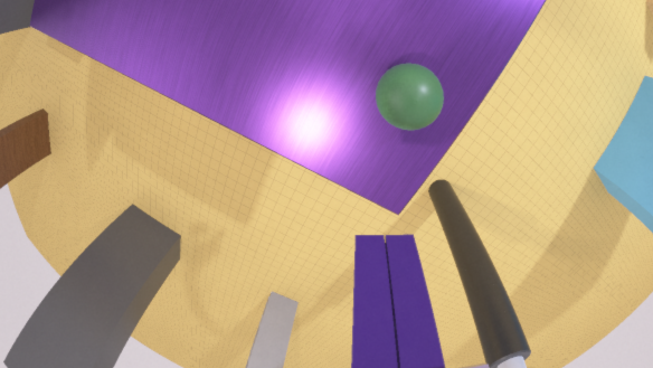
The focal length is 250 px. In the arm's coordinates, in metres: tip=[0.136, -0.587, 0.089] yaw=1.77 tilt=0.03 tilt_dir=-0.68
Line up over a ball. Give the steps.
Ball: pixel (409, 96)
Where the gripper would land: (377, 163)
Error right in the image ≈ 0.014 m
Error up in the image ≈ 0.054 m
Image right, in the arm's axes = (cos(yaw), sin(yaw)) = (cos(1.77), sin(1.77)) = (-0.198, 0.980)
Image up, in the arm's axes = (-sin(yaw), cos(yaw)) = (-0.980, -0.198)
Move = error right × image right + error up × image up = 0.014 × (-0.198, 0.980) + 0.054 × (-0.980, -0.198) = (-0.056, 0.003) m
Target = tip + move = (0.136, -0.587) + (-0.056, 0.003) = (0.080, -0.584) m
Length of the move = √((-0.056)² + 0.003²) = 0.056 m
Lined up already (within 0.02 m)? 0.056 ≥ 0.02, so no
